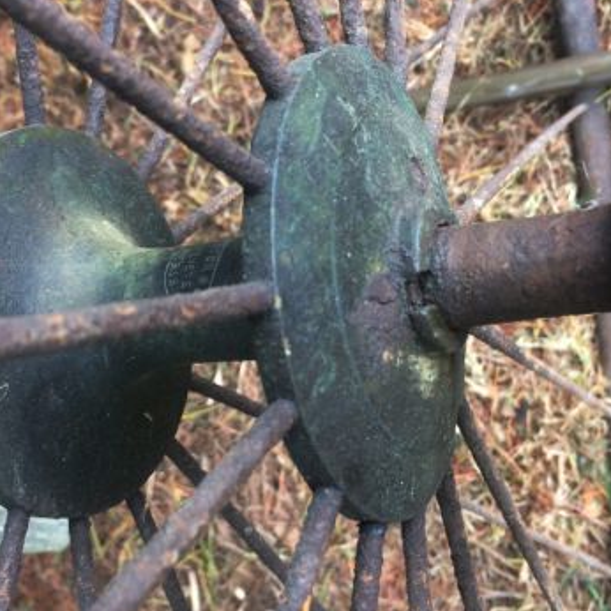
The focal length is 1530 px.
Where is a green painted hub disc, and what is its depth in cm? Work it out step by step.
Location: (354, 283)
Opposite edges: (325, 50), (378, 520)
Size in the image = √((378 − 325)² + (520 − 50)²) = 473 px
Physical size ≈ 10.8 cm
Distance = focal length × physical size / size in the image = 1530 × 10.8 / 473 = 34.9 cm
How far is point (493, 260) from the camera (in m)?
0.357
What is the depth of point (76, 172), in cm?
41.2
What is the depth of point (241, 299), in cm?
32.4
